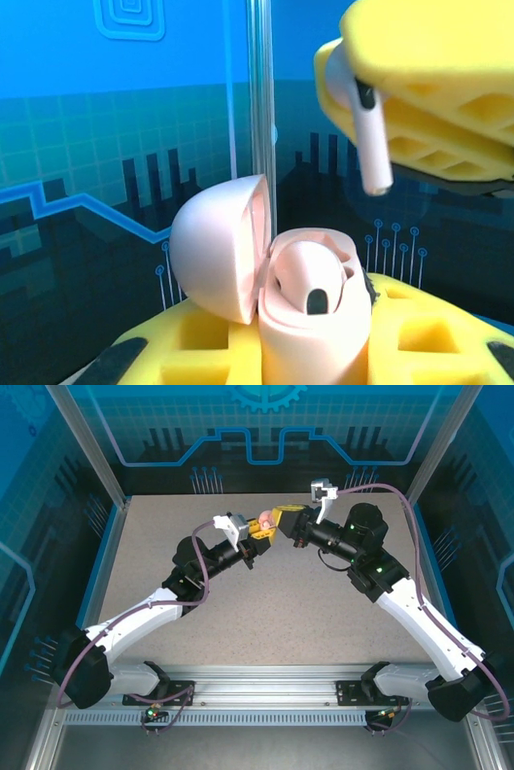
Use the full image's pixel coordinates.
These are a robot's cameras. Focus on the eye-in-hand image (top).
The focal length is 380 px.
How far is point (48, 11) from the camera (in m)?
0.474
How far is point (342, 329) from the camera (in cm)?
6.4
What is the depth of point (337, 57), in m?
0.075
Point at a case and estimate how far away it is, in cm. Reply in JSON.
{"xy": [310, 316], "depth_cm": 6.6}
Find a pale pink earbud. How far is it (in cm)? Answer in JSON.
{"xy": [369, 136], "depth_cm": 7.2}
